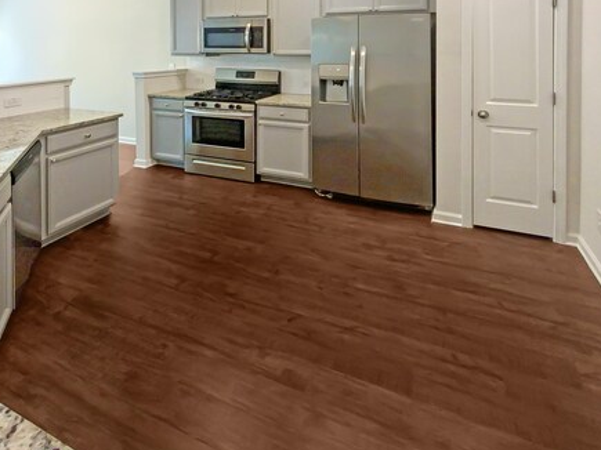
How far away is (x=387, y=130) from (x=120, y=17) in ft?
15.8

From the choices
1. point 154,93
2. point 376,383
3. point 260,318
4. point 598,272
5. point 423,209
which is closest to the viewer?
point 376,383

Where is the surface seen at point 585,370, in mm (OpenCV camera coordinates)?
(1281, 650, 2352)

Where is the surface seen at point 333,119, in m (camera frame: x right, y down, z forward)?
(0.32, -1.04, 4.69)

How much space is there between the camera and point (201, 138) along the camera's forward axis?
563 cm

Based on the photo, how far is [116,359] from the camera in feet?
7.44

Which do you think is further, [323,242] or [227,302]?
[323,242]

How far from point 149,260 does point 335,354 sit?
5.24 ft

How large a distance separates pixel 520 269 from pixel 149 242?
265 cm

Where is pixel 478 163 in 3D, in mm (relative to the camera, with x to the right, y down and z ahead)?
(1434, -508, 3980)

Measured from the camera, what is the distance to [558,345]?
2.55 metres

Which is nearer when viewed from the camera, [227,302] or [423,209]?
[227,302]

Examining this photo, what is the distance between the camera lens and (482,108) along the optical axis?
3.86 meters

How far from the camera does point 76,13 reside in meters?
7.24

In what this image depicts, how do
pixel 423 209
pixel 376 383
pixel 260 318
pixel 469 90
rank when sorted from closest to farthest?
1. pixel 376 383
2. pixel 260 318
3. pixel 469 90
4. pixel 423 209

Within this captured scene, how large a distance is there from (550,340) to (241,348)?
1.56m

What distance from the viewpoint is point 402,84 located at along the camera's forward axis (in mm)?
4272

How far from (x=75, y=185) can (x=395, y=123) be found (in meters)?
2.79

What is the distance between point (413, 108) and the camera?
429cm

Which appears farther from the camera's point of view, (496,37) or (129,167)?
(129,167)

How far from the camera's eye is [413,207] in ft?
15.2

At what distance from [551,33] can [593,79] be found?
0.55m

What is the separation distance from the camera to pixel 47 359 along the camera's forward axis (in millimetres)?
2228
